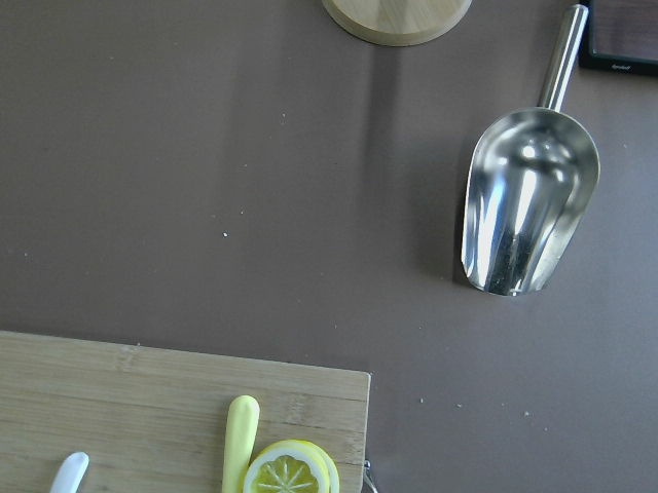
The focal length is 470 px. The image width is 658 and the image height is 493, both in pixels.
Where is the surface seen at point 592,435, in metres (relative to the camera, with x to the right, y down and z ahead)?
(0.200, 0.146, 0.359)

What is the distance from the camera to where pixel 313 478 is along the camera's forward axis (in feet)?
1.073

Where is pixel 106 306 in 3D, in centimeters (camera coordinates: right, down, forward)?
(-17.9, 5.0, 38.2)

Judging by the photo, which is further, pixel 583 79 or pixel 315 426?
pixel 583 79

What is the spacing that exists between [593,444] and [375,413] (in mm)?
166

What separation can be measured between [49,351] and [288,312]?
18.2cm

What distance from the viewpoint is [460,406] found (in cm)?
36.5

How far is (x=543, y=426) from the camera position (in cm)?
36.1

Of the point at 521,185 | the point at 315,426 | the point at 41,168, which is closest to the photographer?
the point at 315,426

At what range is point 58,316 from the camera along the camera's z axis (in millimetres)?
380

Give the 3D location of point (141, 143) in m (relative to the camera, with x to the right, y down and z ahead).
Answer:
(-0.164, -0.089, 0.414)

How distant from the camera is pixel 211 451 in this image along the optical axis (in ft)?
1.121

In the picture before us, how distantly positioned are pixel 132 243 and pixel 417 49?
0.305 metres

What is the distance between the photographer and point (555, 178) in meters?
0.375

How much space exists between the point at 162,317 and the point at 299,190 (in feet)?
0.500

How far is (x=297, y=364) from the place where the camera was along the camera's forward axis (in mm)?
371

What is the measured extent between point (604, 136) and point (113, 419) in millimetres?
461

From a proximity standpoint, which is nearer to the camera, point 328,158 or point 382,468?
point 382,468

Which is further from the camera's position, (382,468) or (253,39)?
(253,39)

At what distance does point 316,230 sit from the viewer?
396mm

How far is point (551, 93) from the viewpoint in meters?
0.377

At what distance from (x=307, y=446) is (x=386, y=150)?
246mm

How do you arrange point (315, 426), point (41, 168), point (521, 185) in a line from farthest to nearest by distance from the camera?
point (41, 168) > point (521, 185) > point (315, 426)
